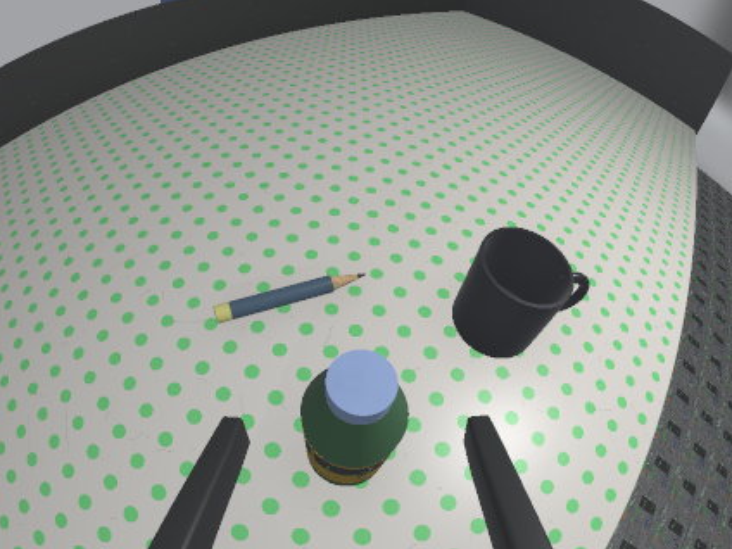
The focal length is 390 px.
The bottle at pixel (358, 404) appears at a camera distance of 14.8 centimetres.
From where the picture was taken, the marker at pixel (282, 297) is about 31.0 centimetres away.
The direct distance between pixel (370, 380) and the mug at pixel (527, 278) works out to 23.0 centimetres.
